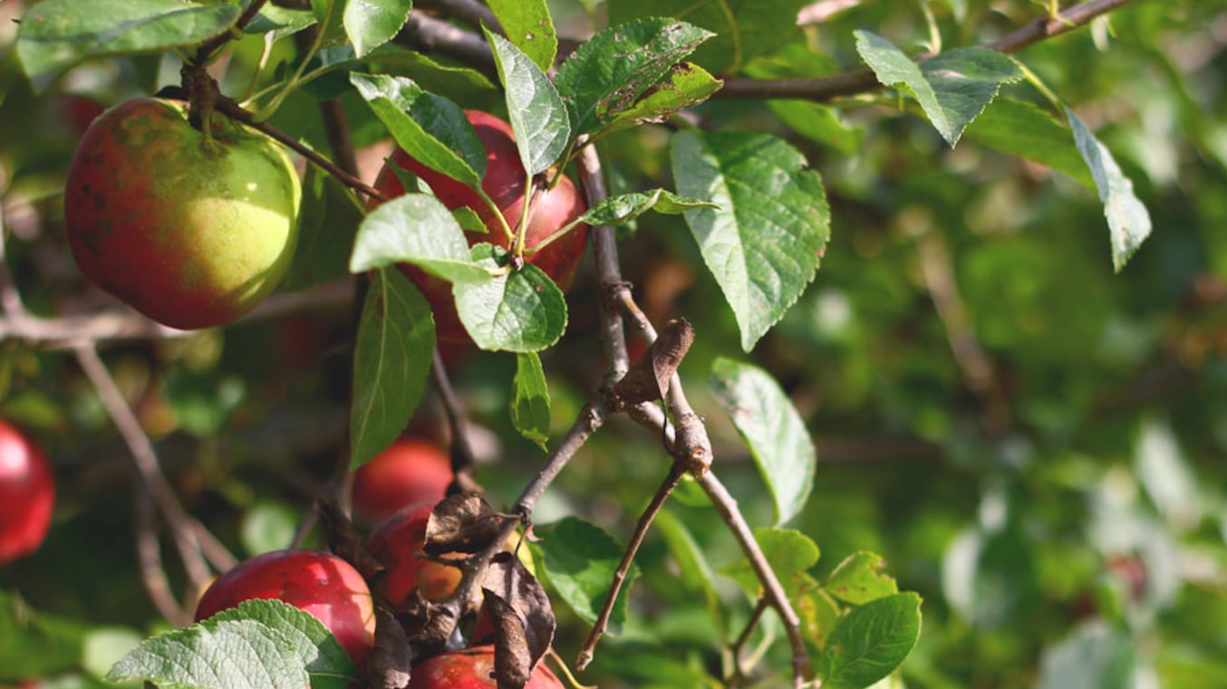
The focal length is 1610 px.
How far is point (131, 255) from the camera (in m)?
0.492
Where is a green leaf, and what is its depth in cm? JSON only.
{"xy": [111, 27], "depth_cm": 42.3}
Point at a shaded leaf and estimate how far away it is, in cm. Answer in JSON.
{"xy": [941, 80], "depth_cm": 54.3}
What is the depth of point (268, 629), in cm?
47.2
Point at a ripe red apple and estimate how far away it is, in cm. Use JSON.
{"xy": [181, 215], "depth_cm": 49.0}
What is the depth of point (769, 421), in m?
0.633
